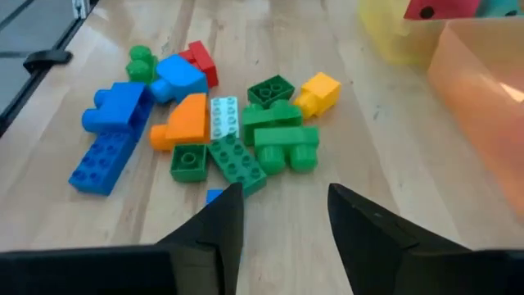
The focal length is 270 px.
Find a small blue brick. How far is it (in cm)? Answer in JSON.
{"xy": [95, 175], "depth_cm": 24.4}
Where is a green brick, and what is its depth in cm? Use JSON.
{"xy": [237, 163], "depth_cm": 25.4}
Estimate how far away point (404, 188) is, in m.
0.260
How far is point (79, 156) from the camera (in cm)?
28.1
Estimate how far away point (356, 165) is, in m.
0.277
